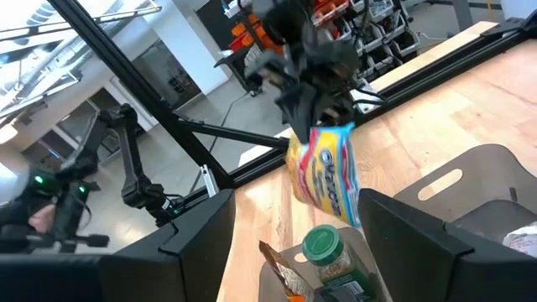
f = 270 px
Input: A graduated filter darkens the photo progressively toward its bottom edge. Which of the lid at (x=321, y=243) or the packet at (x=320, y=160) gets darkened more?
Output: the lid
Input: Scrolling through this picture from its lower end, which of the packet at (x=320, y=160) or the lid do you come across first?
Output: the lid
